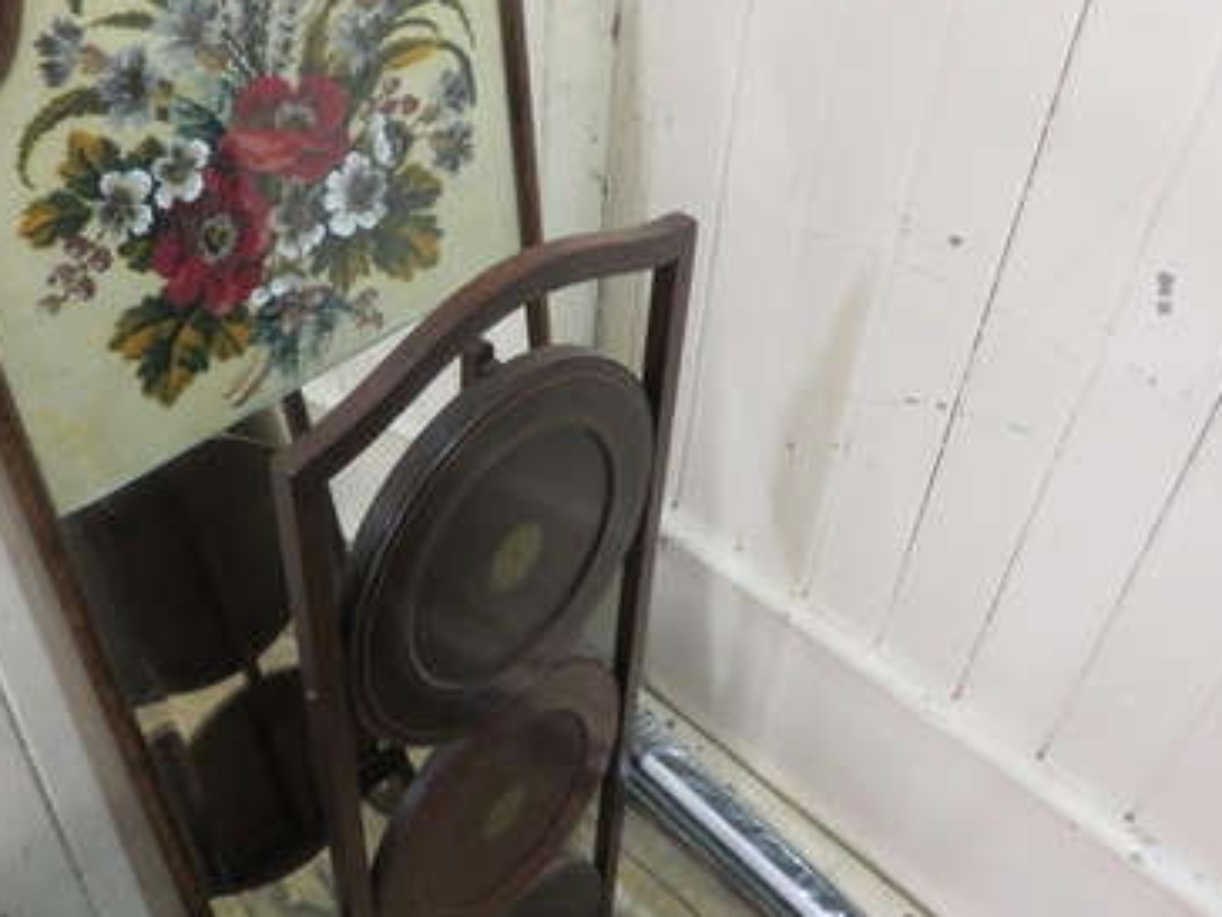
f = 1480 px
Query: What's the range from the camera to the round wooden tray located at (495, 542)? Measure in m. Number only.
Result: 0.929
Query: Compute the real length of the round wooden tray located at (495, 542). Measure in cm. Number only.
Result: 27.5
